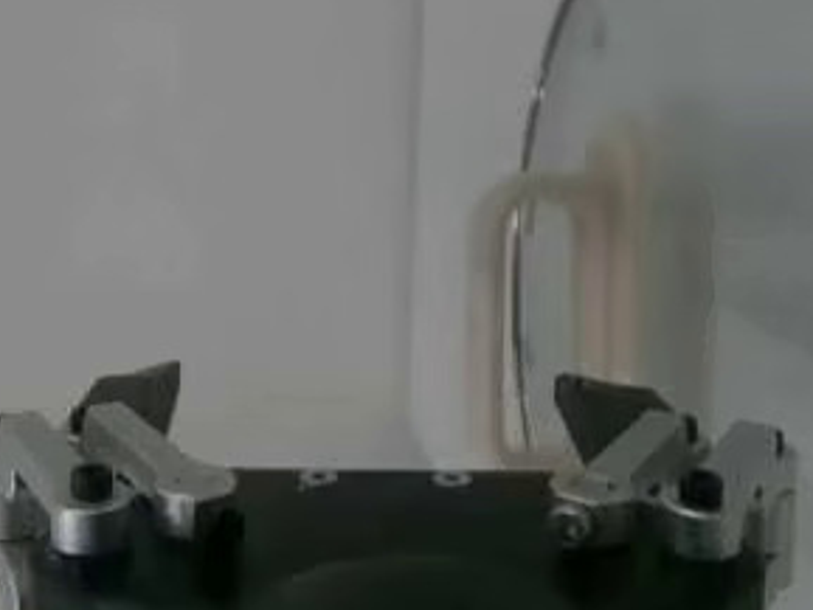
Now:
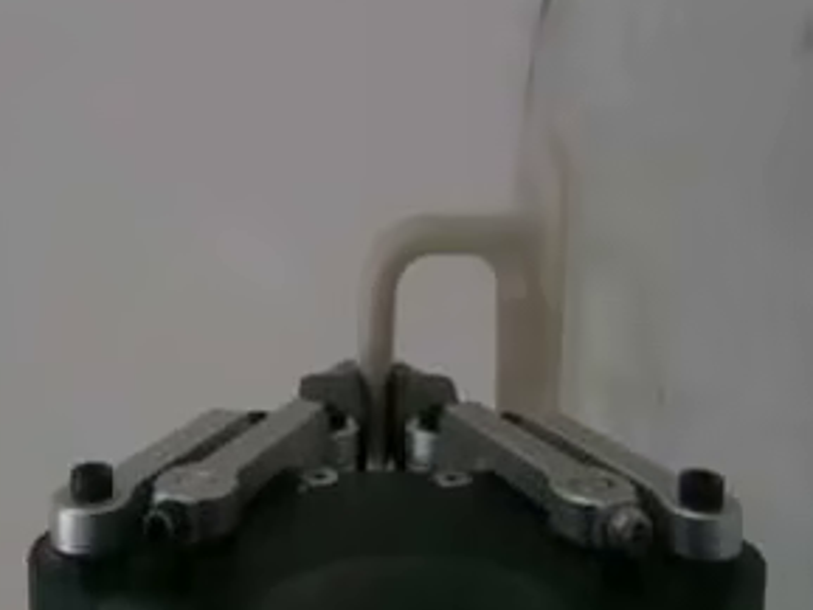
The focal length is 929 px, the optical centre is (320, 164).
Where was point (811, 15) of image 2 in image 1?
[603, 27]
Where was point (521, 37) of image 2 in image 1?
[391, 34]
